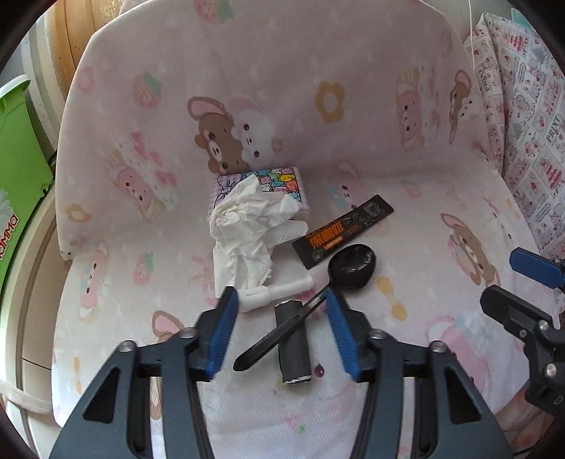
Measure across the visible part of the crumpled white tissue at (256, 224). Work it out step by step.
Actual span ≈ 7.5 cm
Opposite edges: (214, 277), (283, 192)
Span in pixels = sqrt((283 - 214)^2 + (277 - 192)^2) = 109 px
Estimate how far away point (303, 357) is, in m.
0.106
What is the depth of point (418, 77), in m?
0.117
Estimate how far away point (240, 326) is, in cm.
12.8
